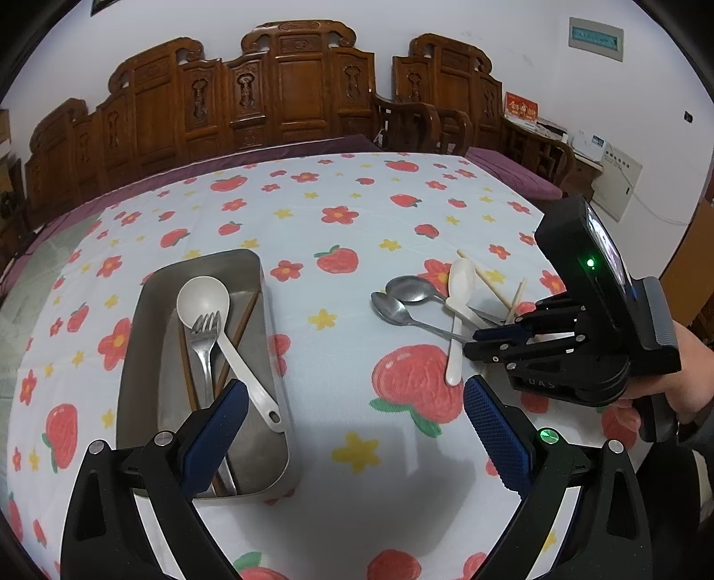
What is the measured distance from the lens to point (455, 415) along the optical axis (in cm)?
19.6

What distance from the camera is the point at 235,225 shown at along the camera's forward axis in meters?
0.366

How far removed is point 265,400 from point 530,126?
1968 mm

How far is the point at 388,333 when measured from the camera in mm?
249

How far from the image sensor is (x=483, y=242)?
1.204ft

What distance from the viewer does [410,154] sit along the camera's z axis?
0.643m

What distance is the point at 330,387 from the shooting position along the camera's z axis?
21.1cm

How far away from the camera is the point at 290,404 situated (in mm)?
198

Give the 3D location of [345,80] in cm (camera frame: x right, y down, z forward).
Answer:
(-5.0, -102.5, 95.3)

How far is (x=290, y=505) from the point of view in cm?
14.5

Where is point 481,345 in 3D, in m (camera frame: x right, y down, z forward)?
(0.105, 0.035, 0.212)

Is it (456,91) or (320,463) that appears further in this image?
(456,91)

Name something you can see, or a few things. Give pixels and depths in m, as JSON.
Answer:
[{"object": "metal tray", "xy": [147, 339], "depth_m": 0.191}, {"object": "white ladle spoon", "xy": [203, 304], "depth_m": 0.237}, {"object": "metal fork", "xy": [205, 335], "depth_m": 0.211}]

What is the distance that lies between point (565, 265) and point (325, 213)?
0.343m

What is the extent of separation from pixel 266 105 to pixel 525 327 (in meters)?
1.278

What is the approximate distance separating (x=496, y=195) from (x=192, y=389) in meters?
0.619

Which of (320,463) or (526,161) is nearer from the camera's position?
(320,463)

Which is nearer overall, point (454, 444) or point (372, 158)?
point (454, 444)
